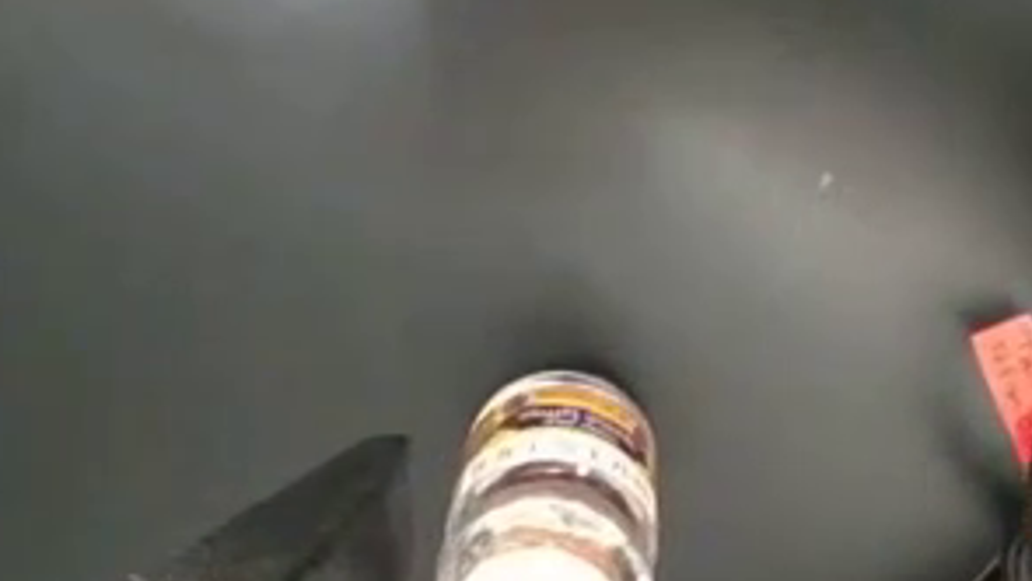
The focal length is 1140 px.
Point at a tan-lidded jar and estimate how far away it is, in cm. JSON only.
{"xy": [547, 519], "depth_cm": 19.8}
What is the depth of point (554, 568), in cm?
19.4
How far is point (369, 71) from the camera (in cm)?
21.7
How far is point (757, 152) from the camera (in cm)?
22.2
